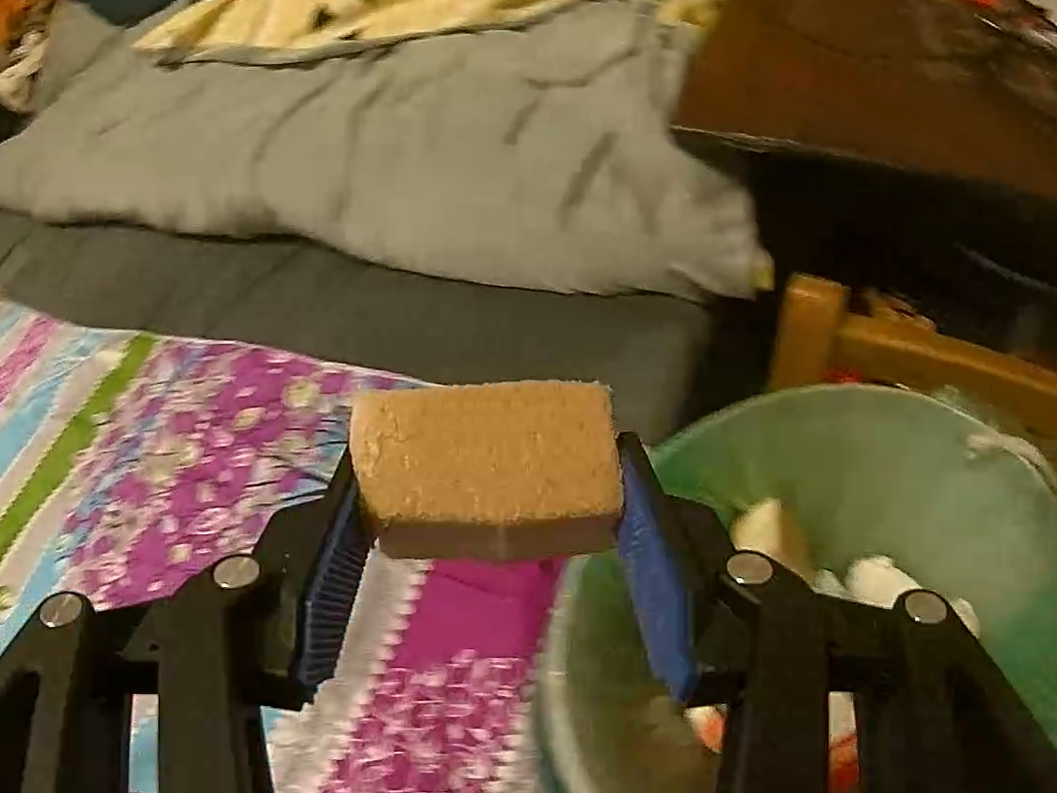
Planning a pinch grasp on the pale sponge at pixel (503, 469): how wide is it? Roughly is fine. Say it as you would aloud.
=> three centimetres
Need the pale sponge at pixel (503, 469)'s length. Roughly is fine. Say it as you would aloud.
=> five centimetres
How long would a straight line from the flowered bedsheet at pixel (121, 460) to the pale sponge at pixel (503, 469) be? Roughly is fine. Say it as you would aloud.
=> forty-five centimetres
